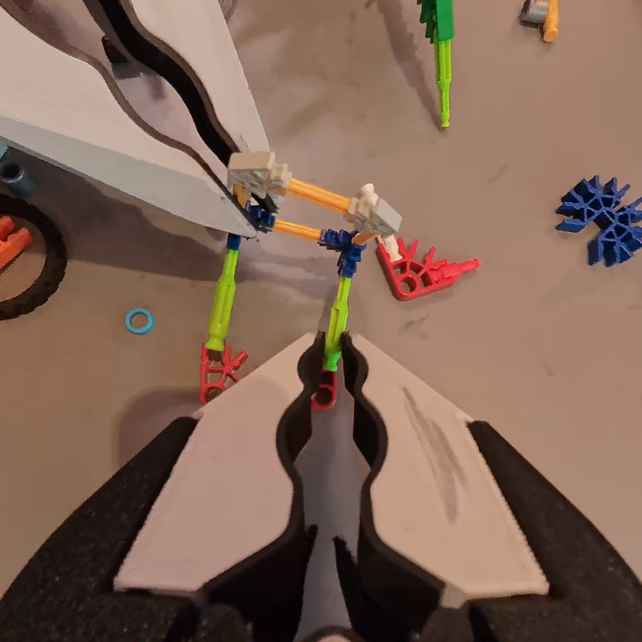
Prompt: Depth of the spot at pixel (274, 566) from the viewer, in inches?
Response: 2.5

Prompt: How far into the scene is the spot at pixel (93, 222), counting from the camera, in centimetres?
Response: 17.3

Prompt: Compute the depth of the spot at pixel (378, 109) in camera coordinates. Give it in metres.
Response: 0.198

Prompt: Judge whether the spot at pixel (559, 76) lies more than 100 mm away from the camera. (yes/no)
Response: Yes.

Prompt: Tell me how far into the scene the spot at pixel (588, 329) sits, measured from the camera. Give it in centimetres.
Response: 17.6

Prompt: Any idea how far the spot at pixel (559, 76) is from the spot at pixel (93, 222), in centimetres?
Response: 20.8

